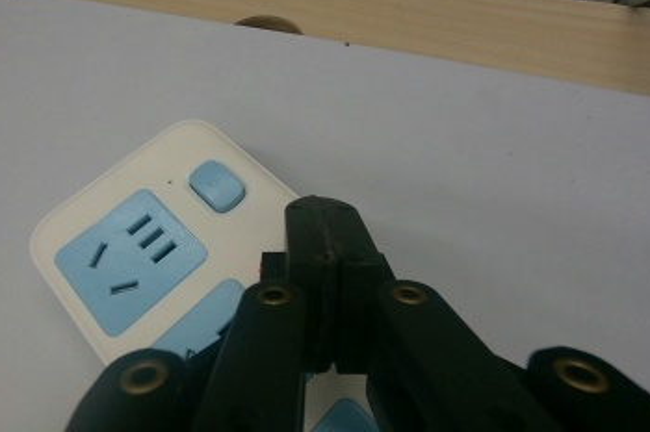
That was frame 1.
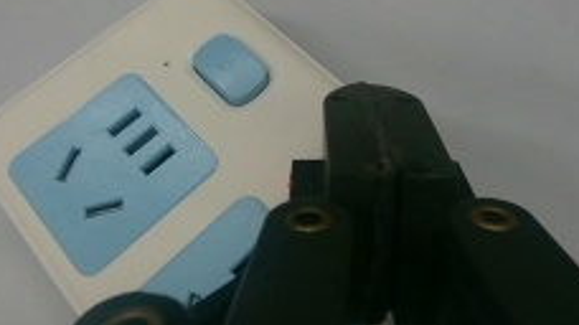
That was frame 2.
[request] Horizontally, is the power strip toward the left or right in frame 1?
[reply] left
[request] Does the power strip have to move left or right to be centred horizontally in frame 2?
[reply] right
